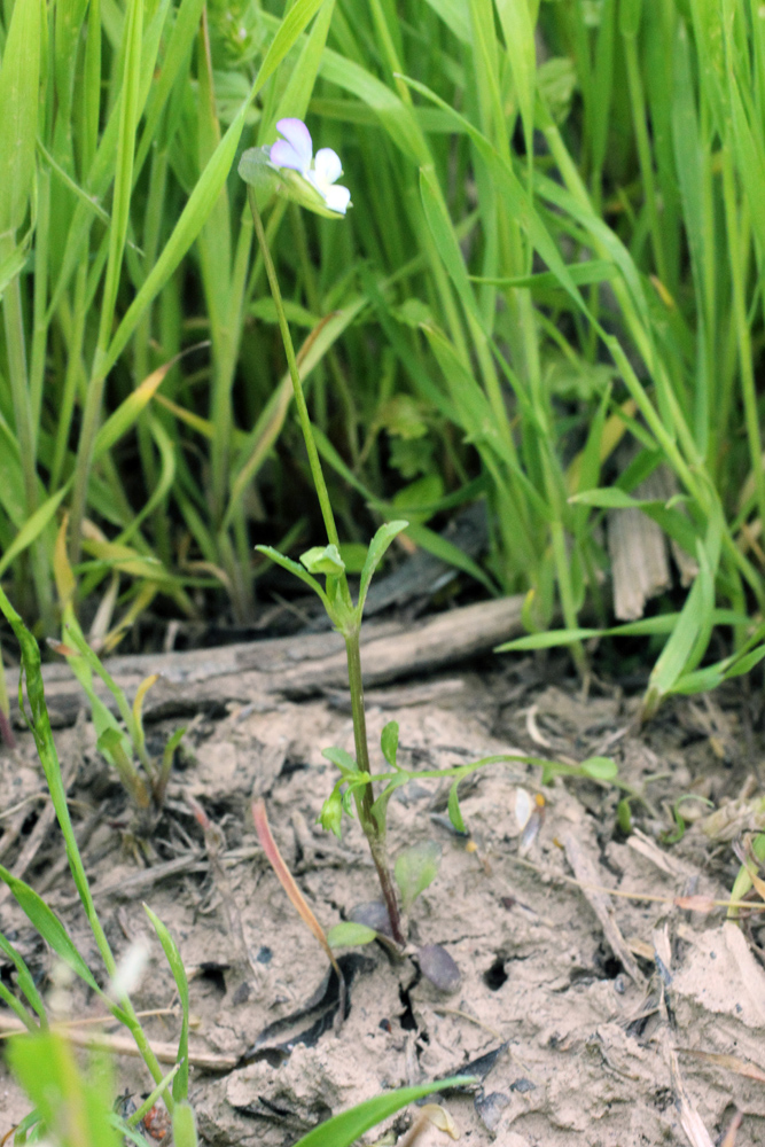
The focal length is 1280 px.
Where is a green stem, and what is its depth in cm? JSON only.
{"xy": [295, 376], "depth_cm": 13.3}
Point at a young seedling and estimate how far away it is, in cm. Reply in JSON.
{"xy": [330, 567], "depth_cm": 13.2}
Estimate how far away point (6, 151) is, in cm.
15.4
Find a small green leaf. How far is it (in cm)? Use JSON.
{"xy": [182, 998], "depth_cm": 13.2}
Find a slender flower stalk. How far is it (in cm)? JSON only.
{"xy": [328, 556], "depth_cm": 13.0}
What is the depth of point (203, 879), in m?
0.173
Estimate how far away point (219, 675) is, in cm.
20.0
